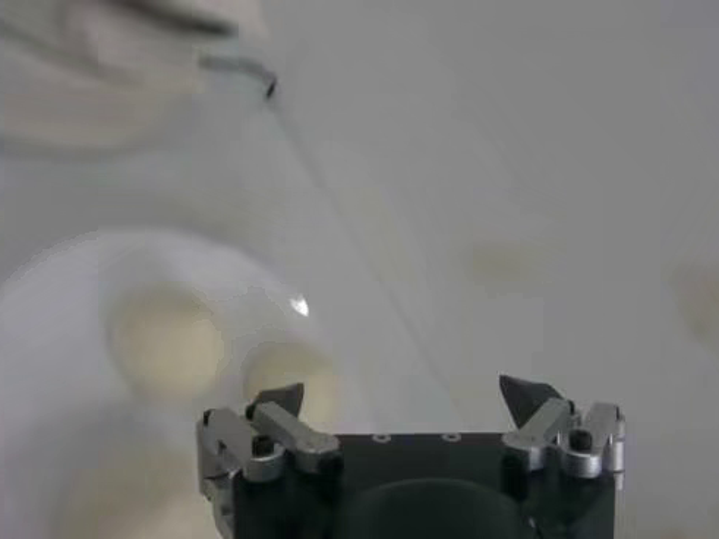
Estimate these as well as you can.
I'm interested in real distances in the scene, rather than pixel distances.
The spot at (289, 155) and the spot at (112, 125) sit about 290 mm from each other.
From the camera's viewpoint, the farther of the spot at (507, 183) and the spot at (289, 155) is the spot at (289, 155).
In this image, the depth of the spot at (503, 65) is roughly 548 mm.
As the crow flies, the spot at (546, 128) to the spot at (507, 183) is 74 mm.
